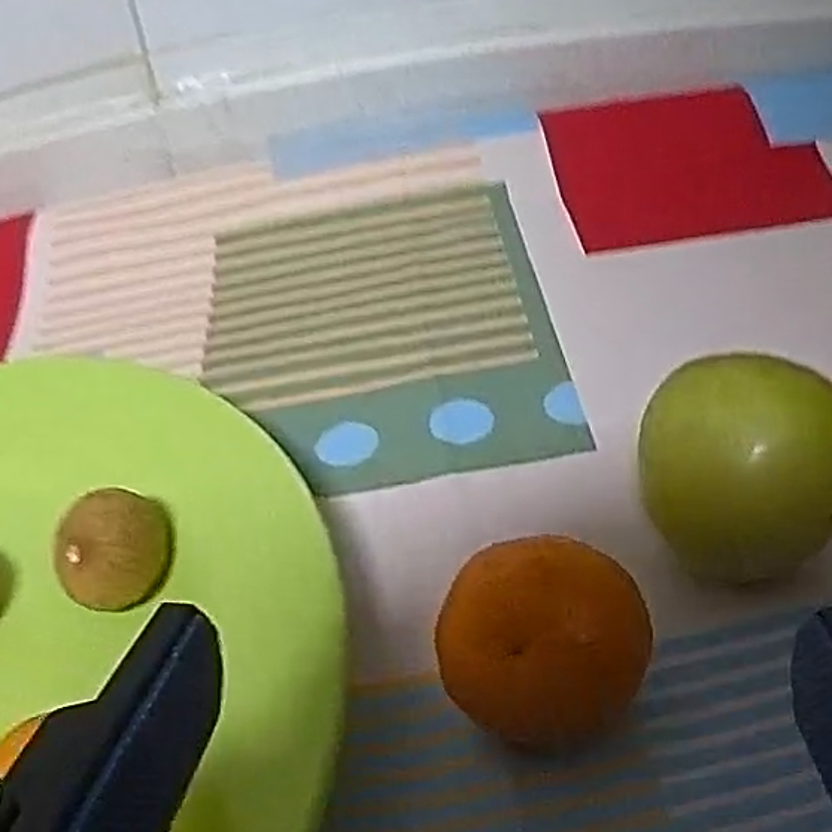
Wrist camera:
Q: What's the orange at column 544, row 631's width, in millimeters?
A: Approximately 40mm.
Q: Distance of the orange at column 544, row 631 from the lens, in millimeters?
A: 159mm, roughly.
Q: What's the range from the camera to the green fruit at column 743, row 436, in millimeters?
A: Close to 178mm.
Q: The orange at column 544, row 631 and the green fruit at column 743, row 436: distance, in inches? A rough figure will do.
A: I get 2in.
